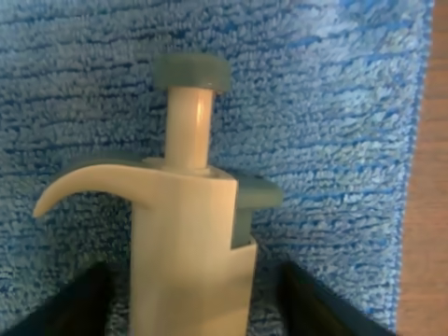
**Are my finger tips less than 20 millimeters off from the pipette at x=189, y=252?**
No.

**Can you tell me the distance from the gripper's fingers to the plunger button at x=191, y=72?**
2.5 inches.

